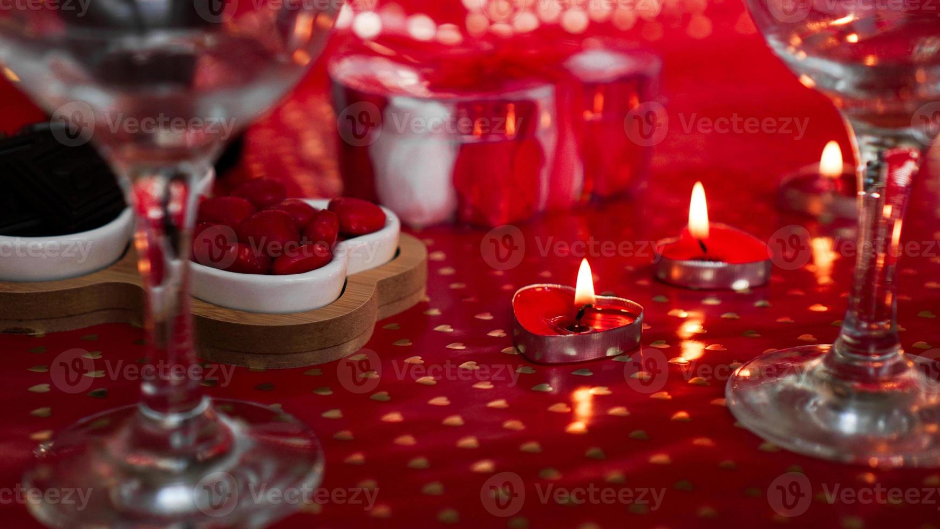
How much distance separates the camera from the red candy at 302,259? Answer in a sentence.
The depth is 44 cm.
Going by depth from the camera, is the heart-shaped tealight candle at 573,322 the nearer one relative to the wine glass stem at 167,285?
No.
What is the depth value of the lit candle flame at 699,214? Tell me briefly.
Roughly 50 cm.
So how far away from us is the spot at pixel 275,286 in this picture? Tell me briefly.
Roughly 43 cm.
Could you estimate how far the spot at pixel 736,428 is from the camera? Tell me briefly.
Estimated at 40 cm.
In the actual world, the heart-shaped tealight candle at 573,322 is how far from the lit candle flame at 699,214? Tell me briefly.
roughly 8 cm
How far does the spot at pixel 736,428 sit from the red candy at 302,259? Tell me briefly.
Around 13 cm.
